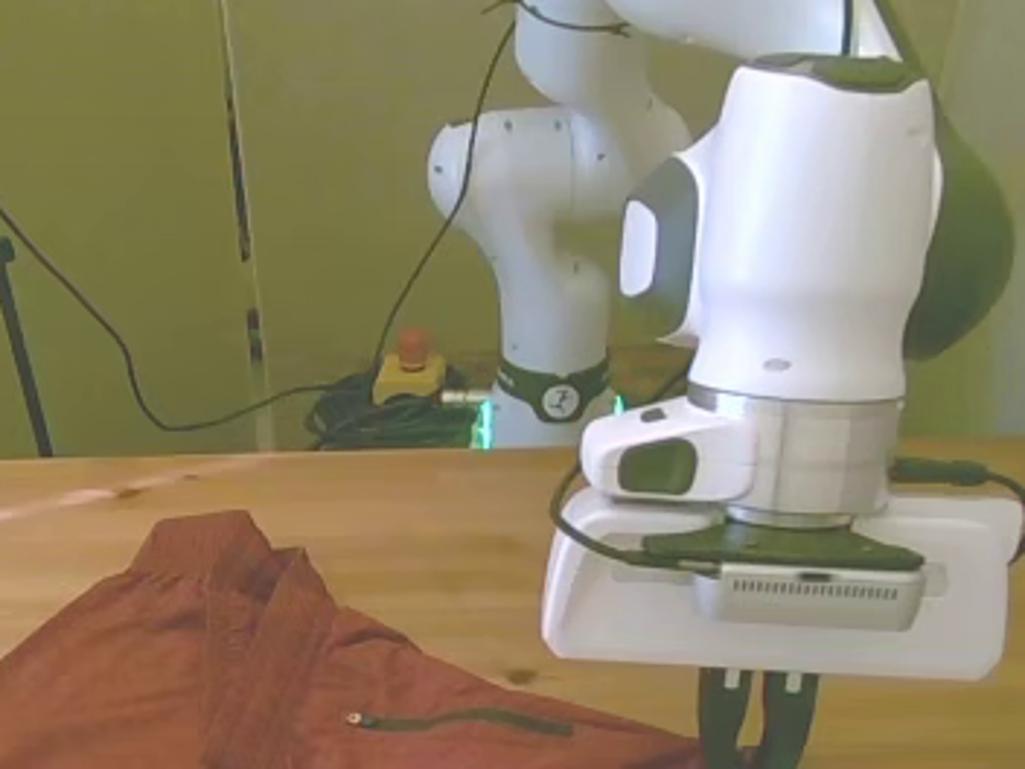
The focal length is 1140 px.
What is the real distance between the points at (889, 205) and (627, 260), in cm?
13.8
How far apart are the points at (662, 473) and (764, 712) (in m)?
0.131
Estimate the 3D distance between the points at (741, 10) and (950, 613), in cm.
34.4
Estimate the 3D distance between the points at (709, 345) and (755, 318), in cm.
2.8
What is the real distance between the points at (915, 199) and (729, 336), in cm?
8.2
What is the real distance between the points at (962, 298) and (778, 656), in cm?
18.5
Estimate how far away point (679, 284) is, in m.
0.493
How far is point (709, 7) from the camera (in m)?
0.619
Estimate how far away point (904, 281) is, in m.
0.434
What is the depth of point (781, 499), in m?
0.457
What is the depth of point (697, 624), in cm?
50.0
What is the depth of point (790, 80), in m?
0.428
